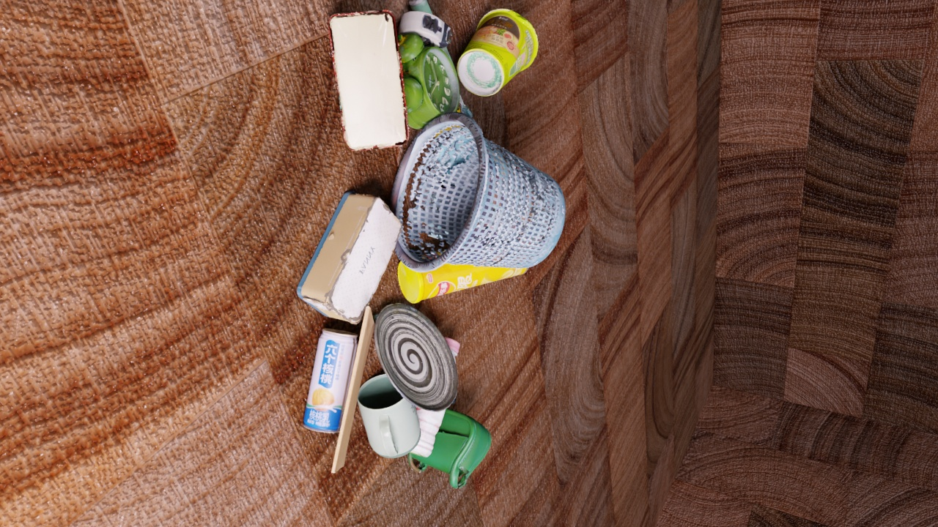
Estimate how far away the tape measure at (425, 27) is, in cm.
96.9
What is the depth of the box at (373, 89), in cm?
85.6
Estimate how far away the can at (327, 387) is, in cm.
92.1
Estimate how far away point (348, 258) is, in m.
0.891
